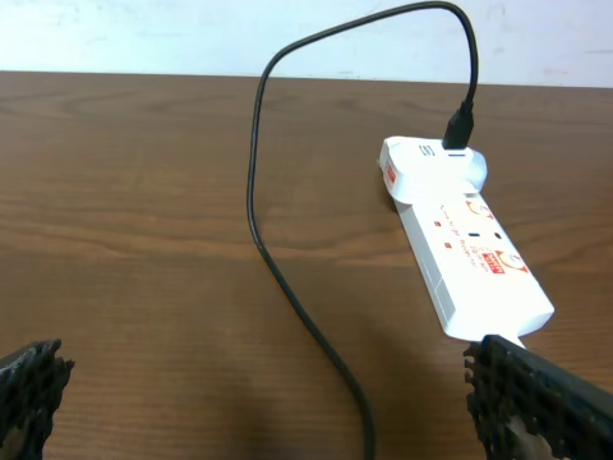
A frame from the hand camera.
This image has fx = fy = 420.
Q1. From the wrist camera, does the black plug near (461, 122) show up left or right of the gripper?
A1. right

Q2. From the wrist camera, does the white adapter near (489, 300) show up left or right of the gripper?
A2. right

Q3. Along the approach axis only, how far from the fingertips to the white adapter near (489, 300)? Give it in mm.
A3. 126 mm

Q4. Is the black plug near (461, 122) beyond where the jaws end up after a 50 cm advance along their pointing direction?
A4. no

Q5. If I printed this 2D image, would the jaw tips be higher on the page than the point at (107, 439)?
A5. yes

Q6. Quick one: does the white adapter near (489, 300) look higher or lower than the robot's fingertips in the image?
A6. higher

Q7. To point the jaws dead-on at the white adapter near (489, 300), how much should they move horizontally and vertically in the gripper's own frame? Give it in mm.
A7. right 131 mm, down 64 mm

